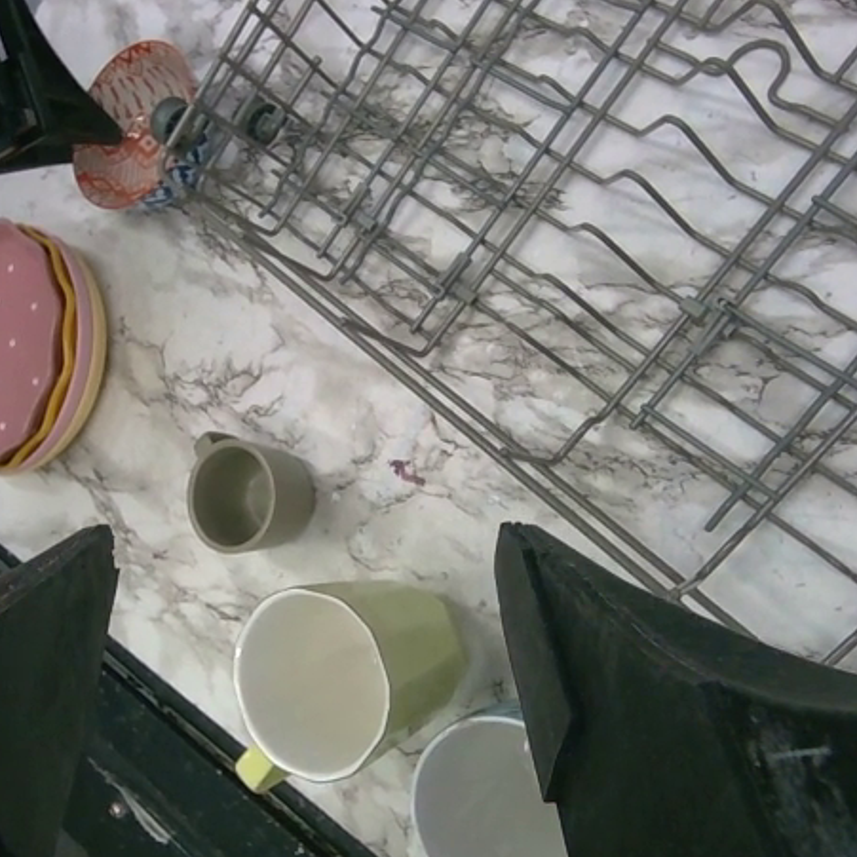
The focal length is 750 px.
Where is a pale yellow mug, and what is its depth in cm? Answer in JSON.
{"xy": [342, 666], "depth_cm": 35.6}
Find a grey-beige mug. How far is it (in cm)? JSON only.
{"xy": [249, 489], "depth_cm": 48.3}
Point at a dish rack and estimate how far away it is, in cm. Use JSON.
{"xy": [622, 217], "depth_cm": 38.5}
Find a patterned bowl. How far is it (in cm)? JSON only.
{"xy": [118, 175], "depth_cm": 54.2}
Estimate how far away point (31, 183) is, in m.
0.658
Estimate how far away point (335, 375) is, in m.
0.471
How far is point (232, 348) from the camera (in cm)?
51.7
